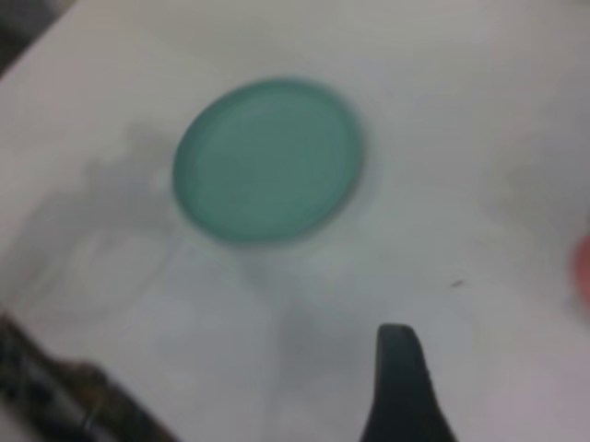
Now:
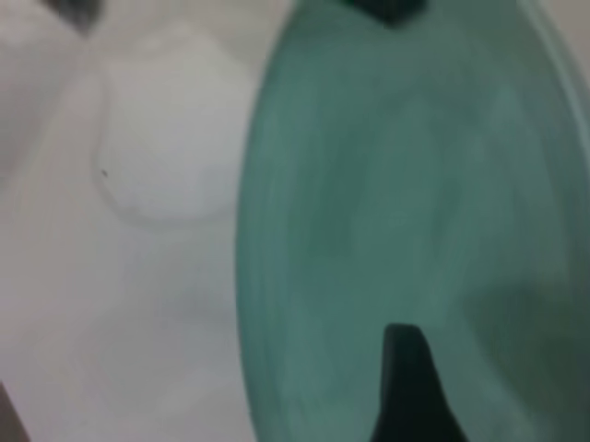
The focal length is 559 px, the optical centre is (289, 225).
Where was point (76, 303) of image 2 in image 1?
[161, 322]
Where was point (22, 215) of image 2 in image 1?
[110, 284]
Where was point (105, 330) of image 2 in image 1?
[184, 331]
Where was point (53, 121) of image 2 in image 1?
[120, 224]
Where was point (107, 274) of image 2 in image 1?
[177, 299]
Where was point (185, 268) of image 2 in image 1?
[228, 278]
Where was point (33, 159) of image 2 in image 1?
[111, 250]
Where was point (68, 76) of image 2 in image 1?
[124, 197]
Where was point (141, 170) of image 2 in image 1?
[185, 234]
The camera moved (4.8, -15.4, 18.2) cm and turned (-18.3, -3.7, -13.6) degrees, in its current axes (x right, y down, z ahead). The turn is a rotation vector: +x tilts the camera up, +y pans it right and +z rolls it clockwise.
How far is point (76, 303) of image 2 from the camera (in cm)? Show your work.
In image 1: (161, 322)
Lens distortion: small
Corrected for the turn = (161, 322) rotated by (18.3, 3.7, 13.6) degrees = (200, 115)
Disparity in y = 115 - 303 = -188 px
Pixels from centre = 115 - 225 = -110 px
Depth = (focal length × move down - pixels from centre × move ahead) / disparity = (559 × (-15.4) - (-110) × 18.2) / (-188) = (-8608.6 - (-2002)) / (-188) = -6606.6 / (-188) = 35.1 cm
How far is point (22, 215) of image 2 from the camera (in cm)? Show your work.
In image 1: (110, 284)
Lens distortion: small
Corrected for the turn = (110, 284) rotated by (18.3, 3.7, 13.6) degrees = (157, 65)
Disparity in y = 65 - 215 = -150 px
Pixels from centre = 65 - 225 = -160 px
Depth = (focal length × move down - pixels from centre × move ahead) / disparity = (559 × (-15.4) - (-160) × 18.2) / (-150) = (-8608.6 - (-2912)) / (-150) = -5696.6 / (-150) = 38.0 cm
